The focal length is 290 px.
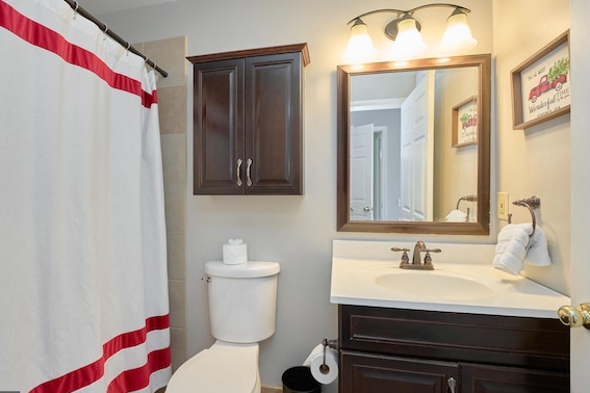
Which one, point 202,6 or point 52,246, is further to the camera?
point 202,6

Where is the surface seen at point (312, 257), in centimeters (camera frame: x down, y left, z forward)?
(33, -9, 159)

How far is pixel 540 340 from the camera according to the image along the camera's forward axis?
93 centimetres

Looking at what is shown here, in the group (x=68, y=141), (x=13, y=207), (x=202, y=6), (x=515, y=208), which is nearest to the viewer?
(x=13, y=207)

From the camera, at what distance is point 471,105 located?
4.79ft

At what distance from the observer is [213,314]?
59.0 inches

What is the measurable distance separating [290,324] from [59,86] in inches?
59.7

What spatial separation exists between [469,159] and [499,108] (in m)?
0.26

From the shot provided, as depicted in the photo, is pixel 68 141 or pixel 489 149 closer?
pixel 68 141

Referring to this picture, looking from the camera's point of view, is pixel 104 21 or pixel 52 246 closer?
pixel 52 246

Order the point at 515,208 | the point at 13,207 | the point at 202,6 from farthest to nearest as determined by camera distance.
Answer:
the point at 202,6 → the point at 515,208 → the point at 13,207

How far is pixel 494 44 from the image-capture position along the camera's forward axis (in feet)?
4.73

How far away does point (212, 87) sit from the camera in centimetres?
149

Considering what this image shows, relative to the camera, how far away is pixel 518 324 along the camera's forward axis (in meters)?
0.93

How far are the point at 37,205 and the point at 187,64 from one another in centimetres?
114

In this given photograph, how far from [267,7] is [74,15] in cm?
95

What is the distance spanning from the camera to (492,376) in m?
0.93

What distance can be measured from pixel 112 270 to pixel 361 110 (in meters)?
1.44

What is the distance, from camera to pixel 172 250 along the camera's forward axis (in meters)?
1.71

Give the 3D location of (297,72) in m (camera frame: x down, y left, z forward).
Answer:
(-0.61, -0.01, 1.42)

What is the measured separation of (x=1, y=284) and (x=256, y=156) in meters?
1.04

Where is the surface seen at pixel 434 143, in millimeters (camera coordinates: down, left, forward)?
(-266, -699, 1490)

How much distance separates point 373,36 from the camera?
1.52 meters
